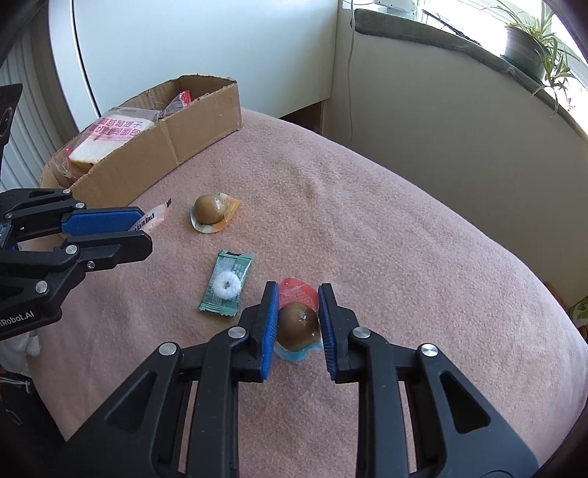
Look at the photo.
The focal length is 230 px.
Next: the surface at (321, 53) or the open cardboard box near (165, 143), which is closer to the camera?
open cardboard box near (165, 143)
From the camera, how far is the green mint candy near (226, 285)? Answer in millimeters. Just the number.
135
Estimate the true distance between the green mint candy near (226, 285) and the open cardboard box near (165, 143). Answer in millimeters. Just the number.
153
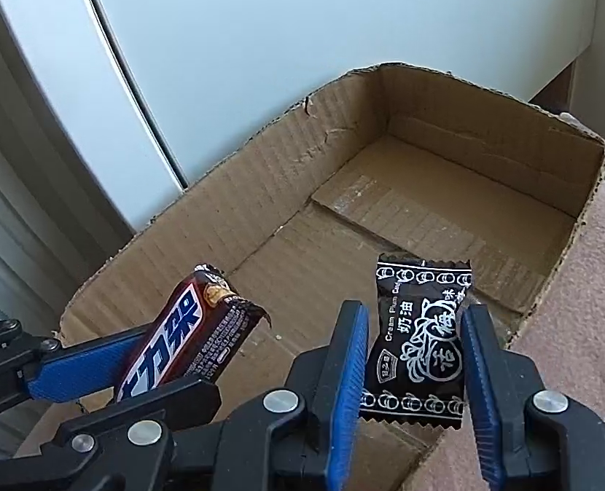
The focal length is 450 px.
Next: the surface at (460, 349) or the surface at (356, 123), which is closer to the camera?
surface at (460, 349)
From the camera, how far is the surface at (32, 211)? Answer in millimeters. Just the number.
328
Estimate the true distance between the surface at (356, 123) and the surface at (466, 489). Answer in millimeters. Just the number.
230
